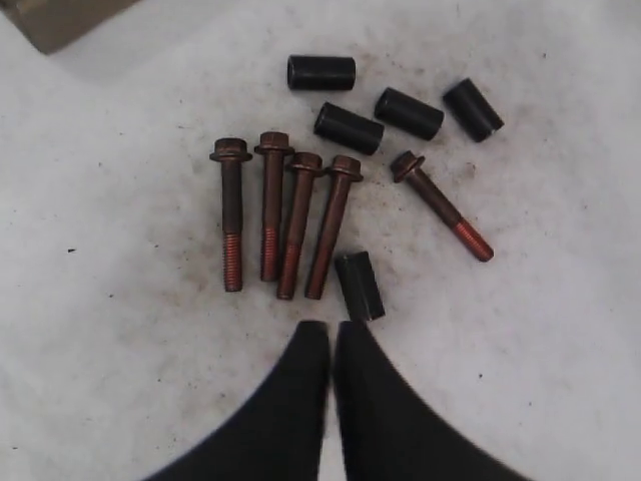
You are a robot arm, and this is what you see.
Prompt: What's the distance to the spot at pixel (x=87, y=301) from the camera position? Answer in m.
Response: 0.224

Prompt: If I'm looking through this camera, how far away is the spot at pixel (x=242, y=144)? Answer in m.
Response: 0.238

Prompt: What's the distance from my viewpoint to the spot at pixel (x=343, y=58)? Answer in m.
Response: 0.258

